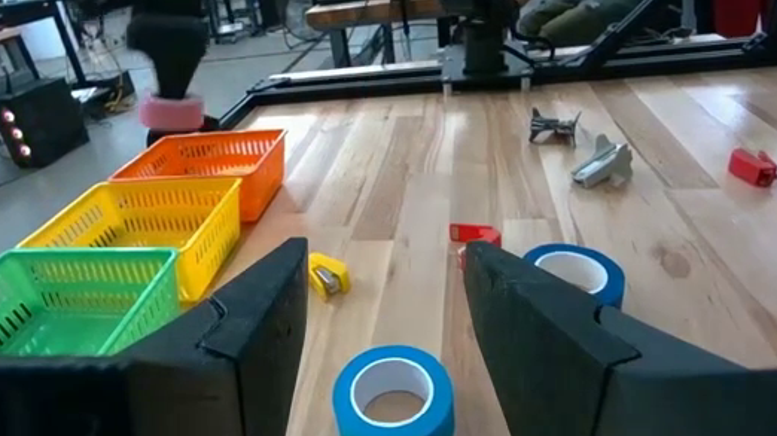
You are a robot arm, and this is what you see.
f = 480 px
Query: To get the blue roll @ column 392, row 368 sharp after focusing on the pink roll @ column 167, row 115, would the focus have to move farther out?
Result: no
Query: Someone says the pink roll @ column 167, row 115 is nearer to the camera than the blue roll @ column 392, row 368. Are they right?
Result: no
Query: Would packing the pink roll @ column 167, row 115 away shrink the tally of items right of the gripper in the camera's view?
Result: no
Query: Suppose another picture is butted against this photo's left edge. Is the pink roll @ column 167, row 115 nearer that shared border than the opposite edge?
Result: yes
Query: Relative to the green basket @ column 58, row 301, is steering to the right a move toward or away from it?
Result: away from
